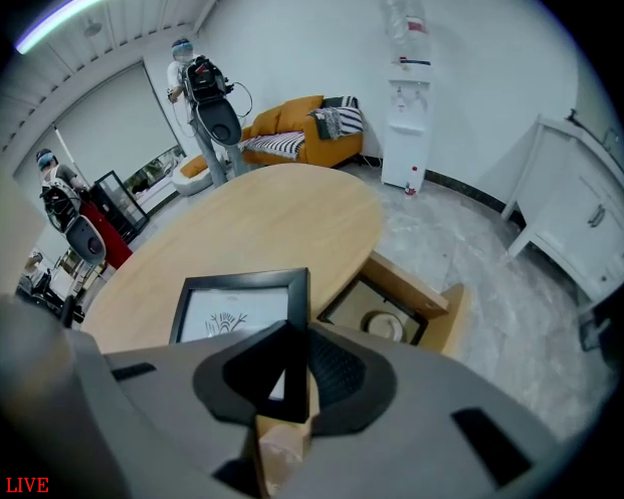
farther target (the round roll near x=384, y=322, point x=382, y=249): point x=382, y=249
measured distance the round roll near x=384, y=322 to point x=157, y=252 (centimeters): 49.9
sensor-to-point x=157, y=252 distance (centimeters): 26.2
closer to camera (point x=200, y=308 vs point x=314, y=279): point x=200, y=308
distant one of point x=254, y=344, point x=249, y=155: point x=249, y=155
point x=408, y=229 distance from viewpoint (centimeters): 77.7
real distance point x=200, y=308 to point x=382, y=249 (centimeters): 75.6
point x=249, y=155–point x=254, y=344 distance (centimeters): 186.1
